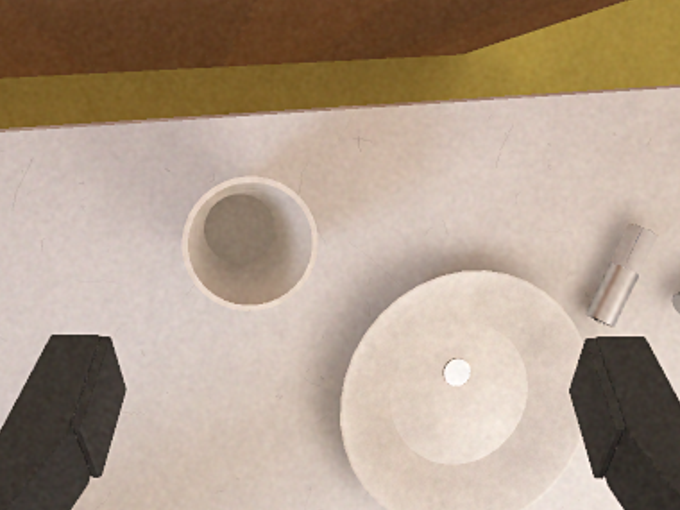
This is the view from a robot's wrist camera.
less depth (the point at [136, 163] vs the plate at [473, 425]) ... the point at [136, 163]
range to the battery at [621, 274] ... 492 millimeters
depth to the coin at [457, 371] ... 490 millimeters
the point at [280, 312] distance to camera ... 465 millimeters
camera-to-point at [448, 287] distance ... 467 millimeters
depth of the cup at [249, 244] ... 450 millimeters
